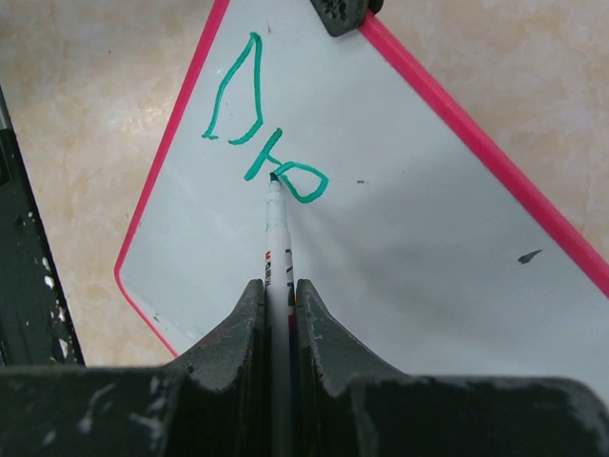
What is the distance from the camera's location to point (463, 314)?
0.161 metres

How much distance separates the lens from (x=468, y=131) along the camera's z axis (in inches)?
4.89

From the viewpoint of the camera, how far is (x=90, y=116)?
370 mm

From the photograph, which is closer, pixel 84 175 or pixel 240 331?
pixel 240 331

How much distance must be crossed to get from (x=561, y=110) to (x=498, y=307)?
0.299 metres

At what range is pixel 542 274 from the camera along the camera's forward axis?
133 millimetres

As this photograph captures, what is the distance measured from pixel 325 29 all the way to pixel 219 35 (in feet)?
0.170

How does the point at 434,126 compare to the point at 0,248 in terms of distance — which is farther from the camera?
the point at 0,248

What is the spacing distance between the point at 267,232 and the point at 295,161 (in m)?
0.035

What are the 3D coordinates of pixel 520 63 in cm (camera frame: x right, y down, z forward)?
(19.3, -14.7, 36.9)

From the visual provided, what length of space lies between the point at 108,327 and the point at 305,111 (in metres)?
0.304

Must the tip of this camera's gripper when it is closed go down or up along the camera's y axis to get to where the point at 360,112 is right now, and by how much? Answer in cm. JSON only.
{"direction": "up", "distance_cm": 6.1}

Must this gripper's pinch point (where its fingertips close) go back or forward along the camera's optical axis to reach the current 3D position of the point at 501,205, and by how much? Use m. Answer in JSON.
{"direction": "back", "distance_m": 0.019}

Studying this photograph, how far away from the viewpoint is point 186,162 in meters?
0.209

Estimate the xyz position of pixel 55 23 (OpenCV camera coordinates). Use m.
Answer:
(-0.230, -0.189, 0.373)

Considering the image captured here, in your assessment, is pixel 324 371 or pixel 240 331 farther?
pixel 240 331

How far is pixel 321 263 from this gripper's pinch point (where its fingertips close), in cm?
4.6

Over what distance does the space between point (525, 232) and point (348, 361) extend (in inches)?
3.34

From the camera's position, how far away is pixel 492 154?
124mm

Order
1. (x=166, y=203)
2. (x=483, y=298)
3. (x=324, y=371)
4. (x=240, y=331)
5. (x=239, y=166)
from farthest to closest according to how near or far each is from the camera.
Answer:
(x=166, y=203) > (x=239, y=166) > (x=483, y=298) > (x=240, y=331) > (x=324, y=371)

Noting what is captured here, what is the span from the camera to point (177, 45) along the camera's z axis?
0.372 metres

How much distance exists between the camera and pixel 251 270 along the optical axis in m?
0.223

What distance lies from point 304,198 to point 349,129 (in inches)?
1.62

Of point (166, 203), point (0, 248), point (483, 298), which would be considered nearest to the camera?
point (483, 298)

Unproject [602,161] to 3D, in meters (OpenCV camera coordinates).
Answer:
(0.264, -0.059, 0.365)

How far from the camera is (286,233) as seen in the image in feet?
0.507

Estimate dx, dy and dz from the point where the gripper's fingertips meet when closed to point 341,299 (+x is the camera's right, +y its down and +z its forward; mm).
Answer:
(24, 12, 48)
